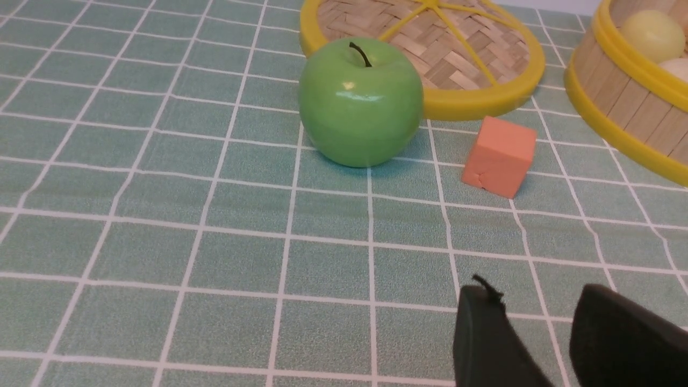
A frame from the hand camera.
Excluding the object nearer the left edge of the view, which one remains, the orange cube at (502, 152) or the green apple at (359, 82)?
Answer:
The orange cube
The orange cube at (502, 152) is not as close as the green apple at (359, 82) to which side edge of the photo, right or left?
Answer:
Left
